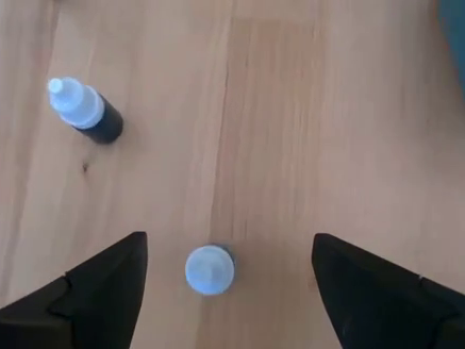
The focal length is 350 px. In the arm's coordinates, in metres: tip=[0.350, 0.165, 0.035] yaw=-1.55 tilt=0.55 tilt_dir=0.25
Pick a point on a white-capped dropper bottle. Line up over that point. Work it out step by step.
White-capped dropper bottle: at (208, 268)
Going straight down, the gripper lands at: (239, 249)
Offset right in the picture ≈ -0.009 m
Offset up in the picture ≈ -0.007 m
Picture right, in the arm's axes = (cos(yaw), sin(yaw)) = (cos(-1.55), sin(-1.55)) = (0.021, -1.000)
Picture up, in the arm's axes = (-sin(yaw), cos(yaw)) = (1.000, 0.021)
Move = offset right × picture right + offset up × picture up = -0.009 × (0.021, -1.000) + (-0.007) × (1.000, 0.021) = (-0.007, 0.009) m
Goal = tip + move = (0.350, 0.165) + (-0.007, 0.009) = (0.343, 0.174) m
Distance to move = √((-0.007)² + 0.009²) = 0.011 m
Lined up before moving (within 0.02 m)? 0.011 < 0.02, so yes
